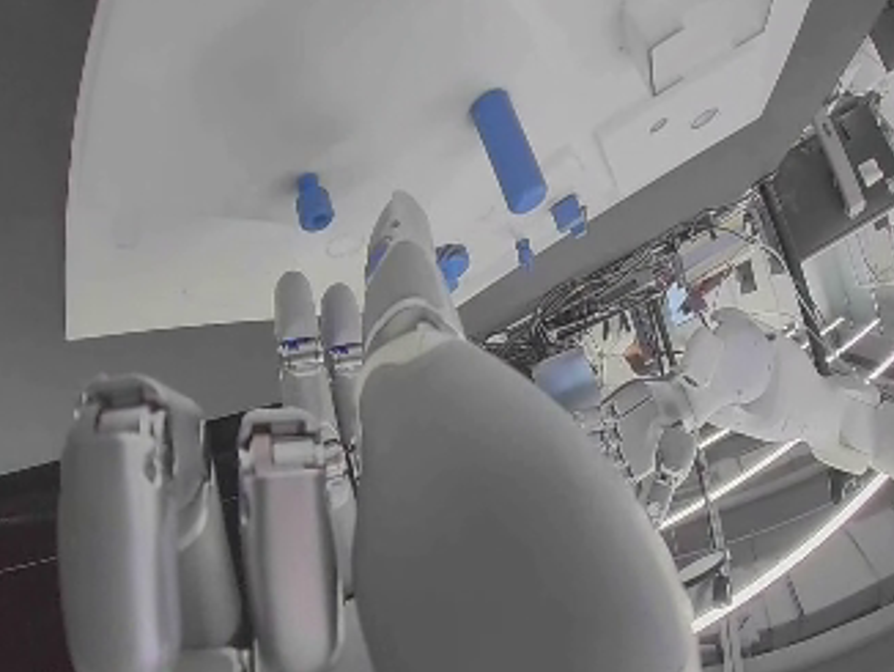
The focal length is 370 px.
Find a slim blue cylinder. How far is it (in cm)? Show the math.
Pixel: (519, 176)
Edge pixels: (485, 91), (532, 208)
Size in the image = √((532 - 485)² + (208 - 91)²) = 126 px
Real size ≈ 4.5 cm
Depth = focal length × real size / size in the image = 370 × 4.5 / 126 = 13.2 cm
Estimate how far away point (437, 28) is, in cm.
10.5
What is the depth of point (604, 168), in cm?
24.5
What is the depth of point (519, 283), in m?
0.52
